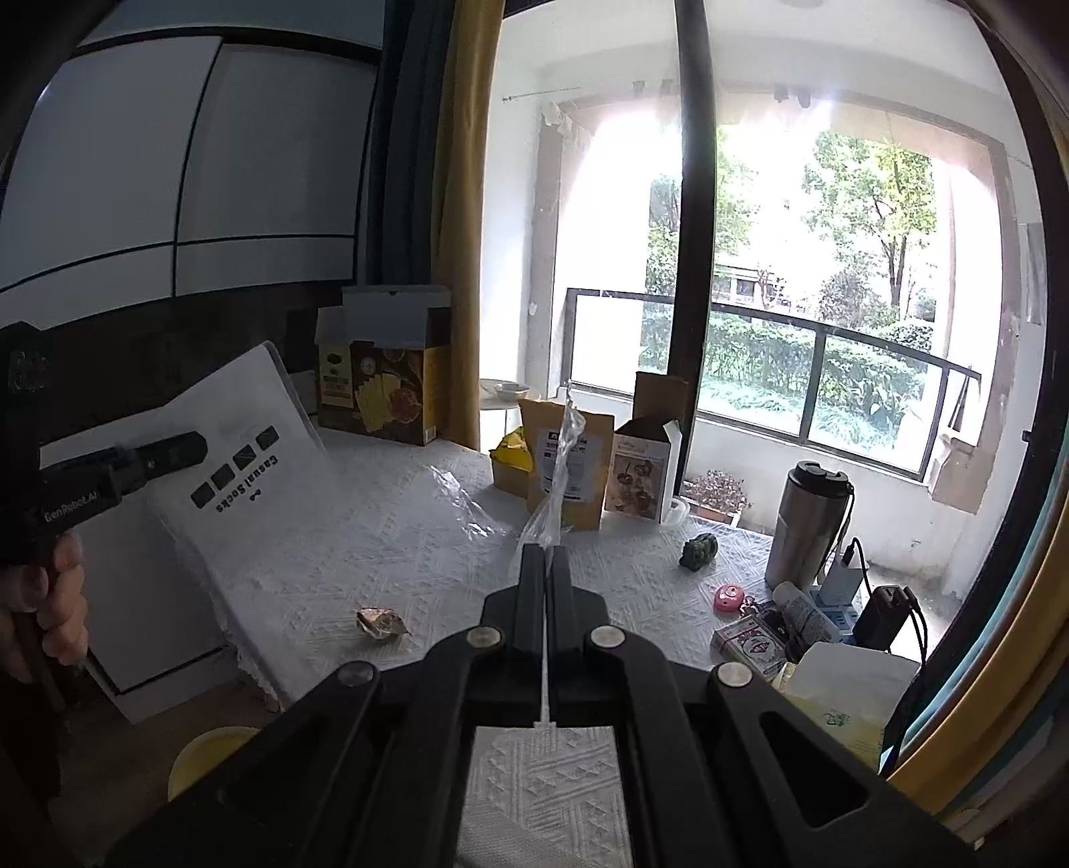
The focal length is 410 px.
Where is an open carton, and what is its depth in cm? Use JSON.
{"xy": [642, 468], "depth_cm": 59.9}
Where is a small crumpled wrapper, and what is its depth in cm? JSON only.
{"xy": [381, 621], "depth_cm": 36.0}
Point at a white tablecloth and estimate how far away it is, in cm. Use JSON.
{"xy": [415, 555], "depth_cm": 51.8}
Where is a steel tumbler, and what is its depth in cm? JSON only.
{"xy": [809, 528], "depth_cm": 40.5}
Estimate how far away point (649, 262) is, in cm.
212.3
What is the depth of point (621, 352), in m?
2.403
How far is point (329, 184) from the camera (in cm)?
84.2
